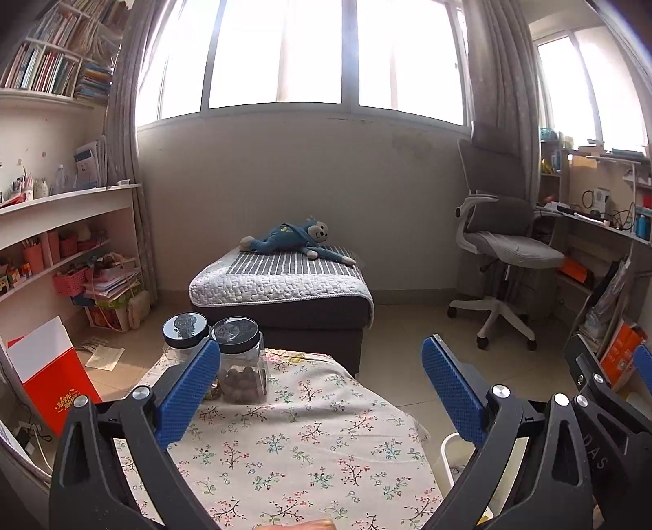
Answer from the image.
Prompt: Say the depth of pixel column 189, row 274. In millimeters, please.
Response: 1294 mm

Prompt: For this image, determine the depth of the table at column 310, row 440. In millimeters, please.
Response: 361 mm

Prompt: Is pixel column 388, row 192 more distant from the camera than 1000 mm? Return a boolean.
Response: true

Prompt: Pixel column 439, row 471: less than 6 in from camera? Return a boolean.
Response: false

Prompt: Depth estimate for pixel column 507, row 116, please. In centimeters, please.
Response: 98.3 cm

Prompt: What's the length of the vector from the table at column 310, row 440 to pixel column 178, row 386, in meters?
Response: 0.381 m

